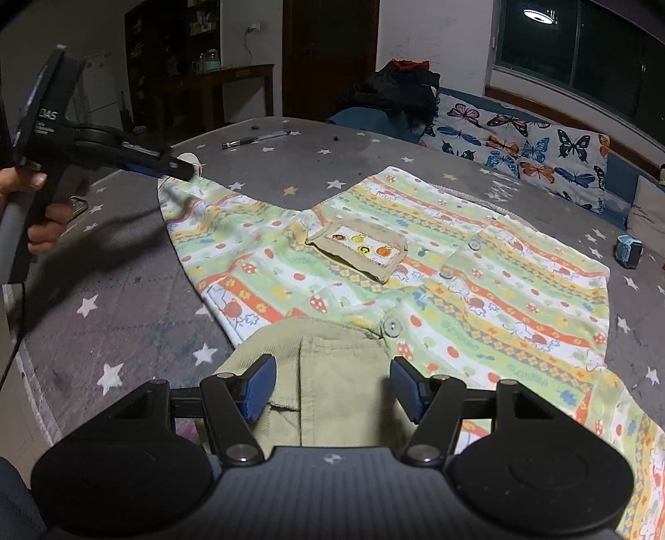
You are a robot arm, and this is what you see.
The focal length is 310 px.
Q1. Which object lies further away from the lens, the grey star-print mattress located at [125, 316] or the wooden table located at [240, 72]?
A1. the wooden table

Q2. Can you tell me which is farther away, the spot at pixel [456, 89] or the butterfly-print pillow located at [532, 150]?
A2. the spot at pixel [456, 89]

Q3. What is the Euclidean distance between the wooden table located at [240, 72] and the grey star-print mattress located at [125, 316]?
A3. 100.1 in

